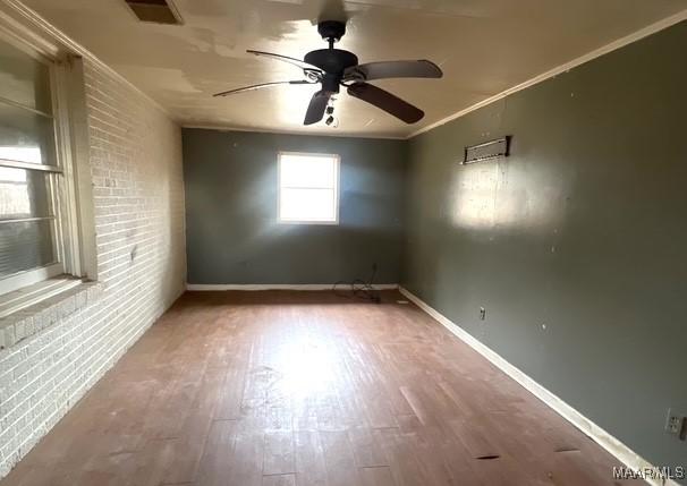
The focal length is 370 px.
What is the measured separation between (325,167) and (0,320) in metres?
4.13

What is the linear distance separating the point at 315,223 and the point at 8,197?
3.57 meters

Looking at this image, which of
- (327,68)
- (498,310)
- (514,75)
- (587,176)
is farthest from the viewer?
(498,310)

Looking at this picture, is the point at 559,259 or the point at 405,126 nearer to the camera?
the point at 559,259

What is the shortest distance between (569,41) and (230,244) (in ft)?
14.2

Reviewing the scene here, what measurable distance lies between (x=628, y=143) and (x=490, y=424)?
5.77 feet

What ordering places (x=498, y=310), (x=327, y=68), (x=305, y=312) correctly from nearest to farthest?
(x=327, y=68) < (x=498, y=310) < (x=305, y=312)

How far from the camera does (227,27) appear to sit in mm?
1948

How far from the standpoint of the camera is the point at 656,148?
1779 mm

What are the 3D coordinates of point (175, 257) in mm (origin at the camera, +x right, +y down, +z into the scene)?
(-2090, 183, 4566)

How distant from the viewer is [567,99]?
2.35m

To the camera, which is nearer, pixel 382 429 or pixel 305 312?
pixel 382 429

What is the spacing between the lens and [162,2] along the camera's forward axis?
5.56 feet

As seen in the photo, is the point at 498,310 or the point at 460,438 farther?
the point at 498,310

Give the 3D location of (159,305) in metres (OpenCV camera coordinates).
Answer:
(-1.99, 0.67, 3.97)

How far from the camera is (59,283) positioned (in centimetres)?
228

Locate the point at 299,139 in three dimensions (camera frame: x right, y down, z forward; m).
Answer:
(-0.60, -1.43, 5.09)

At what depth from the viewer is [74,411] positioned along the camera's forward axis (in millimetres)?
2213

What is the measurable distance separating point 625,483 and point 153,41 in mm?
3438

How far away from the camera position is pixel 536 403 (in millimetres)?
2475

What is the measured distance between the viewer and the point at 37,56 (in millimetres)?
2172

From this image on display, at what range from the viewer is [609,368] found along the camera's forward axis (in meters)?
2.04

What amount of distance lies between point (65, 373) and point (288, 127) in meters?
3.53
